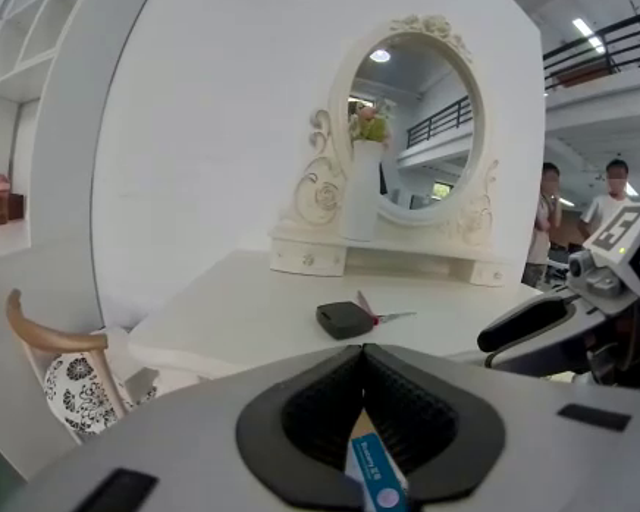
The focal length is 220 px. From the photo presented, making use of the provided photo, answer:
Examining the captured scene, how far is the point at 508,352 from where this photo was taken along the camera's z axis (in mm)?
125

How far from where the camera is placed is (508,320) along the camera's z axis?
0.543ft

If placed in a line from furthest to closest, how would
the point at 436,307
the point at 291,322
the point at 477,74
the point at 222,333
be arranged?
the point at 477,74, the point at 436,307, the point at 291,322, the point at 222,333

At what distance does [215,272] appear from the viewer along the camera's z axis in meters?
0.46

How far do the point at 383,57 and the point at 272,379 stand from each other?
0.79 meters

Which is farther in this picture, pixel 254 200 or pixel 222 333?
pixel 254 200

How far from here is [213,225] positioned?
619 mm

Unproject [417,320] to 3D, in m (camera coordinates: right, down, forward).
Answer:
(0.164, 0.114, 0.347)

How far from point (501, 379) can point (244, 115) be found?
2.319 ft

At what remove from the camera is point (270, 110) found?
1.768 feet

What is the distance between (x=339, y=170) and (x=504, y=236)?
65.6 cm

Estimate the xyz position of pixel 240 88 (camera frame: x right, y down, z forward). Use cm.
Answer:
(-24.3, -45.9, 52.2)

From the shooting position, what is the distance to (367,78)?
52.0 centimetres

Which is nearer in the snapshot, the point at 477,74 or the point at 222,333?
the point at 222,333

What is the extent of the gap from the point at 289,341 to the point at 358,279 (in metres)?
0.28

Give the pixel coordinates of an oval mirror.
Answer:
(416, 129)

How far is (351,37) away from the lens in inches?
18.52

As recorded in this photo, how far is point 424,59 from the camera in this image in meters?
0.50
